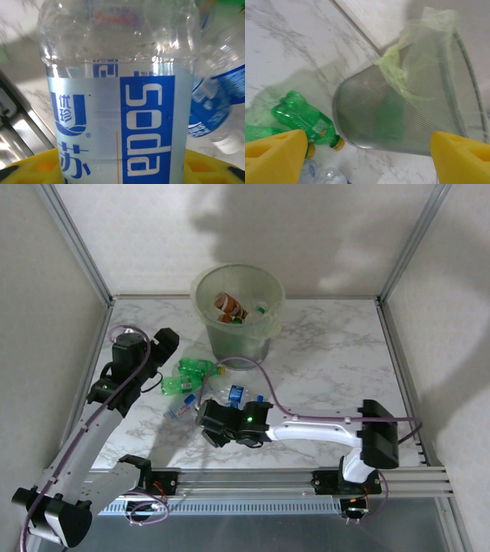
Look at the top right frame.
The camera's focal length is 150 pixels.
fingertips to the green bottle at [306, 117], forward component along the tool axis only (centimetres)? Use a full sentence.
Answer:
The fingertips would draw level with the green bottle at [306, 117] after a forward move of 14 cm.
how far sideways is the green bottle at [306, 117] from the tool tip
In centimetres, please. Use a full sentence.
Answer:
The left/right displacement of the green bottle at [306, 117] relative to the tool tip is 11 cm to the left.
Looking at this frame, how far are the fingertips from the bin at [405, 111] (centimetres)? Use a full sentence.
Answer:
From the end effector fingertips to the bin at [405, 111] it is 15 cm.
